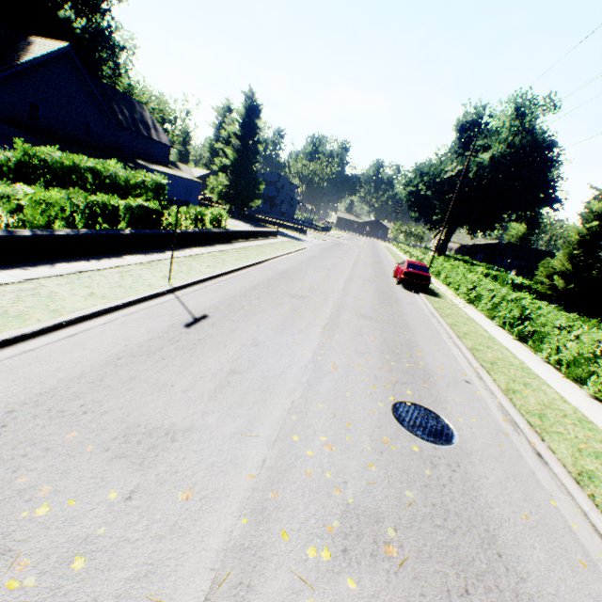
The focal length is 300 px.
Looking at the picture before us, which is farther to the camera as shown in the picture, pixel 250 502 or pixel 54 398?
pixel 54 398

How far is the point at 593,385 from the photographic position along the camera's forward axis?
8914 mm

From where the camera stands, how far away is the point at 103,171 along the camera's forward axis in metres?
14.0

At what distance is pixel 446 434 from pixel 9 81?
34.9 meters

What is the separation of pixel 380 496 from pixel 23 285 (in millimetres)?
7920

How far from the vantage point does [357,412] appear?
517 cm

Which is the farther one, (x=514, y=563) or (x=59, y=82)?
(x=59, y=82)

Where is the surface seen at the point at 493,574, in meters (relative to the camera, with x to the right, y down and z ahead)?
(1.97, 2.80, 3.08)

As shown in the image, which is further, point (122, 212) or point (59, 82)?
point (59, 82)

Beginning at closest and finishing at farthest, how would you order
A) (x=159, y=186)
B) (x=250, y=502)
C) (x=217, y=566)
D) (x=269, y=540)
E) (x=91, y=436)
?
(x=217, y=566) < (x=269, y=540) < (x=250, y=502) < (x=91, y=436) < (x=159, y=186)

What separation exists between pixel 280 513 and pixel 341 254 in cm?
2720

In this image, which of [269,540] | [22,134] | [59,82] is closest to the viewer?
[269,540]

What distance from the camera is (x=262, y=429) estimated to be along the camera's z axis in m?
4.24

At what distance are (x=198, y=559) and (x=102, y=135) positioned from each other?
38961mm

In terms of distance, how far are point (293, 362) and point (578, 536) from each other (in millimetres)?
4760

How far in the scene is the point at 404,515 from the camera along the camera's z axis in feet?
11.4

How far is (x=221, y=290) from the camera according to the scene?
9.78 metres

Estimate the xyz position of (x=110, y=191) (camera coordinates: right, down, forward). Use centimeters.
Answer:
(-874, -503, 1381)

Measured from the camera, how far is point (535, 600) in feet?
9.65

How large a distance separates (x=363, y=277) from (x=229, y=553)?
17.7 meters

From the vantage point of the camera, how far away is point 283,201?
63.3m

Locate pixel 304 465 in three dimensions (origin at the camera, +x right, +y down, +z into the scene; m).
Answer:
(0.04, 2.08, 3.82)

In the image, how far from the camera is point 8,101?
22.6 m
